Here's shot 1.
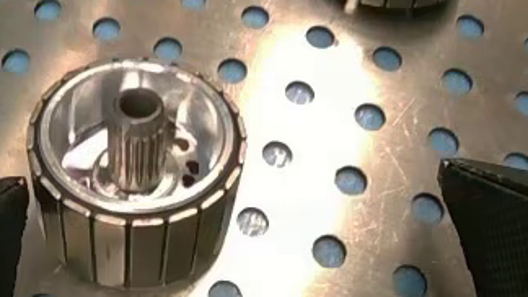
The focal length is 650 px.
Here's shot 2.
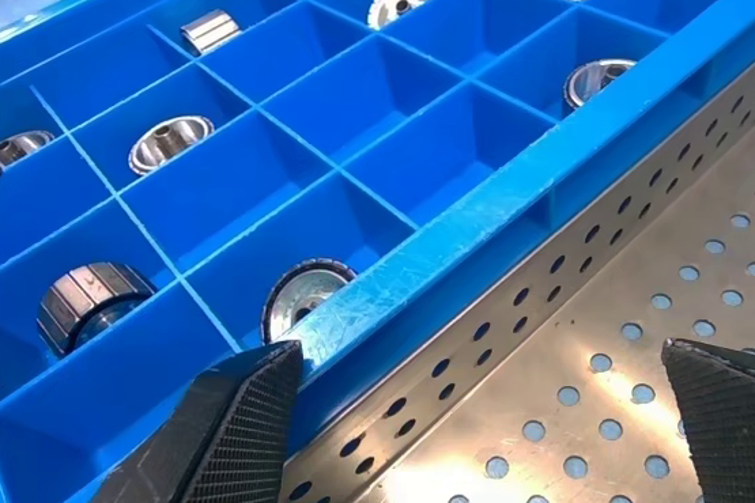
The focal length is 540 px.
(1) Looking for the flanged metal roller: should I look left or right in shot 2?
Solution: left
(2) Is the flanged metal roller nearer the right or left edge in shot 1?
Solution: left
